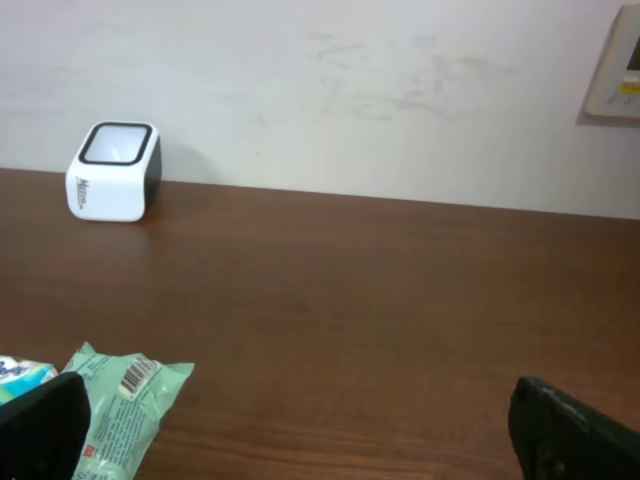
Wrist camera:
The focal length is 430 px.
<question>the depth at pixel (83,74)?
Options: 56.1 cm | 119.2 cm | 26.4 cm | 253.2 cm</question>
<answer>56.1 cm</answer>
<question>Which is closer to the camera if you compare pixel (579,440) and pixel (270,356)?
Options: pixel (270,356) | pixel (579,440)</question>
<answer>pixel (579,440)</answer>
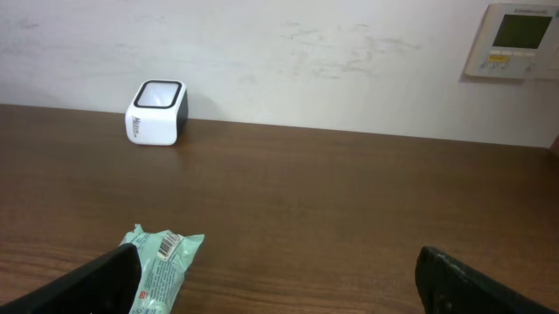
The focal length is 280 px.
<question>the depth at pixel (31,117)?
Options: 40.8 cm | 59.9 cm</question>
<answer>59.9 cm</answer>
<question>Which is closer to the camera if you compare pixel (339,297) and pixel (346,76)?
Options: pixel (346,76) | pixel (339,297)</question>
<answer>pixel (339,297)</answer>
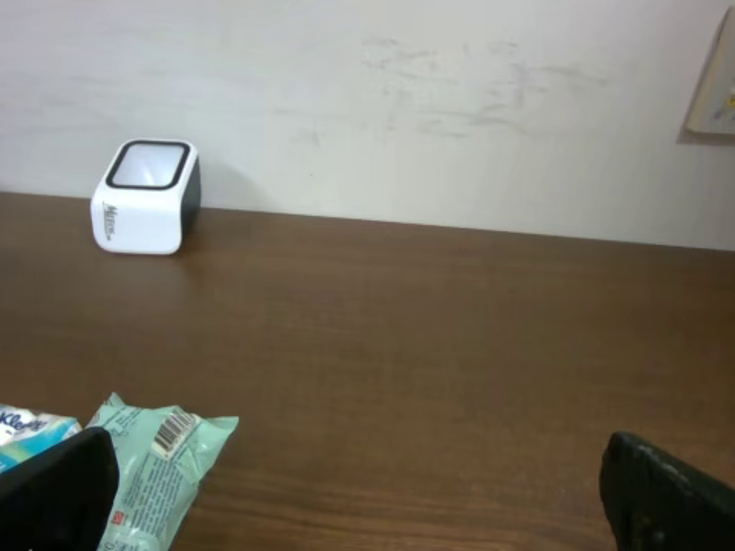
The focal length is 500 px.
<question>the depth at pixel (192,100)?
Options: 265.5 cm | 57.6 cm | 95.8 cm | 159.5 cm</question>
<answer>57.6 cm</answer>
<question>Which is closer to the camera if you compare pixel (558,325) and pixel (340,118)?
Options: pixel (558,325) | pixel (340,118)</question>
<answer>pixel (558,325)</answer>
